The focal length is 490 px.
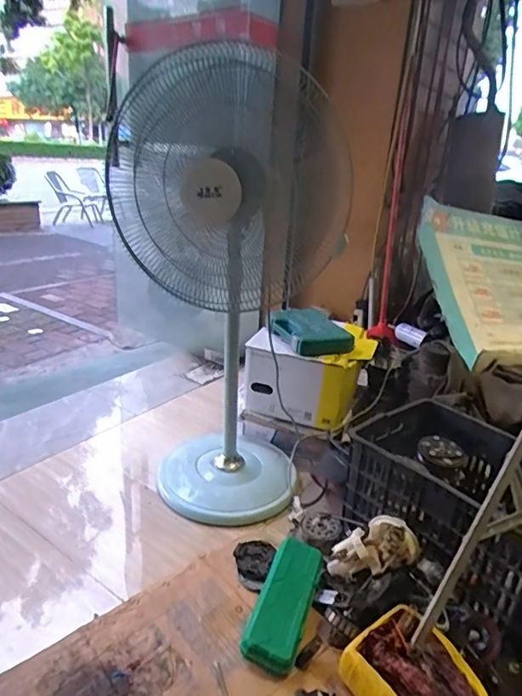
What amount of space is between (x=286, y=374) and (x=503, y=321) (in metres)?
0.828

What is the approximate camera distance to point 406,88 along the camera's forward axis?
1688 mm

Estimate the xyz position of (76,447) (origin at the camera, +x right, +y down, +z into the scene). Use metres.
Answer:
(-0.542, 0.290, 1.425)

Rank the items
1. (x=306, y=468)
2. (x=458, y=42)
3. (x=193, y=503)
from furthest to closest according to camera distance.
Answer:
(x=458, y=42) > (x=306, y=468) > (x=193, y=503)

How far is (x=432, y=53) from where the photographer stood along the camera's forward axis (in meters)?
1.660

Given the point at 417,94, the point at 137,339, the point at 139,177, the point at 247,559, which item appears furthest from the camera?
the point at 137,339

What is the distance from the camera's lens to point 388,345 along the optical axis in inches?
62.77

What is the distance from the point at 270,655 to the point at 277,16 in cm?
200.0

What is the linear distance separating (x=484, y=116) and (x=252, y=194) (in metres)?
1.554

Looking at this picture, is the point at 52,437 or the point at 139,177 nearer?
the point at 139,177

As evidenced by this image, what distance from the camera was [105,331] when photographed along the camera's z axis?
2627 millimetres

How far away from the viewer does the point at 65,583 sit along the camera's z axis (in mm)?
997

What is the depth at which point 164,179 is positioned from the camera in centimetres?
103.8

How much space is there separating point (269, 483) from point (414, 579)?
453 mm

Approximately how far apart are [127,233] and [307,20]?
122.6cm

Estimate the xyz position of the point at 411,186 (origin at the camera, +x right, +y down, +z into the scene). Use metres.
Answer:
(0.562, -0.603, 1.821)

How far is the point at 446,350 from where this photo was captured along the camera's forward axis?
137.6 cm

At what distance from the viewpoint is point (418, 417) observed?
1.312m

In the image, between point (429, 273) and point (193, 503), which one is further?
point (429, 273)

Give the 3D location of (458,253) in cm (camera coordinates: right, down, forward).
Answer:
(69.8, -33.2, 171.7)

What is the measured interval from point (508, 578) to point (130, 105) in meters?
1.107

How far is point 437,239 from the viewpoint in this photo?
1.728 metres

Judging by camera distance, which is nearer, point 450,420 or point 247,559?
point 247,559
